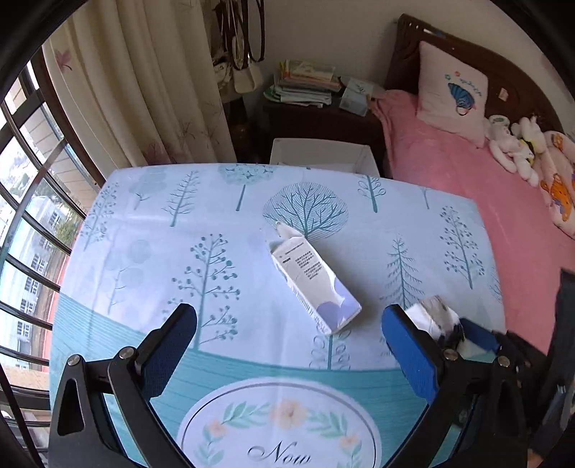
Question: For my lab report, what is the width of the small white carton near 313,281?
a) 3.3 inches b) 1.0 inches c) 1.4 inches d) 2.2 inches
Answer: c) 1.4 inches

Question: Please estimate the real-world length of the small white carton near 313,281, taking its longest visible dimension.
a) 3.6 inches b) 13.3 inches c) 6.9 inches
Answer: a) 3.6 inches

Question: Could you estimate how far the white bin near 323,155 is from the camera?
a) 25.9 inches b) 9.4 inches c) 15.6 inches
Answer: a) 25.9 inches

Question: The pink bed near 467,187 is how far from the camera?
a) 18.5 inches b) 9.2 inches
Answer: a) 18.5 inches

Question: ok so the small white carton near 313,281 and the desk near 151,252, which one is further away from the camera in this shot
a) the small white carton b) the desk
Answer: b) the desk

